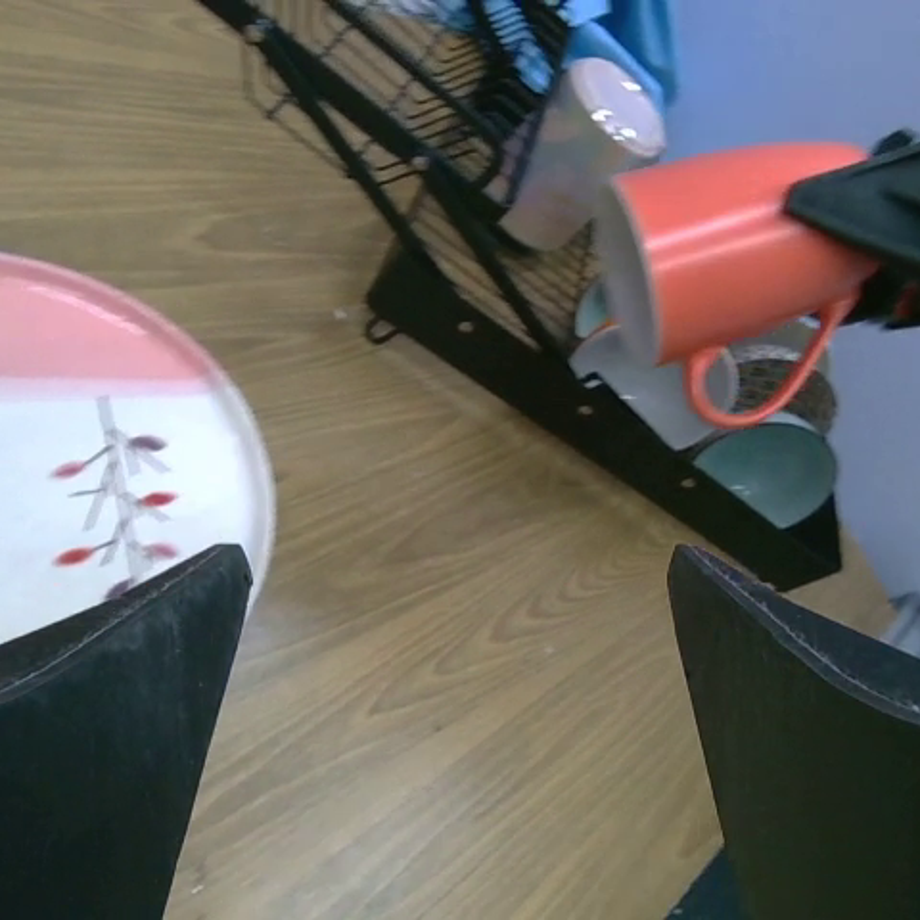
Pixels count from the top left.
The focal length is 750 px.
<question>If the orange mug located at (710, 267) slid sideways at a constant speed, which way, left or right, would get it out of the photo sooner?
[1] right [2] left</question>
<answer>1</answer>
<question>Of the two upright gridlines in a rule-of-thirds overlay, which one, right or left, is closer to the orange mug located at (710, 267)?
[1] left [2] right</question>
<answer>2</answer>
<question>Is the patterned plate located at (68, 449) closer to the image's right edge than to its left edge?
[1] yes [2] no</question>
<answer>2</answer>
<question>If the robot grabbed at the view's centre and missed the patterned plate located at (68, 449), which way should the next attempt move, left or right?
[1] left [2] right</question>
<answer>1</answer>
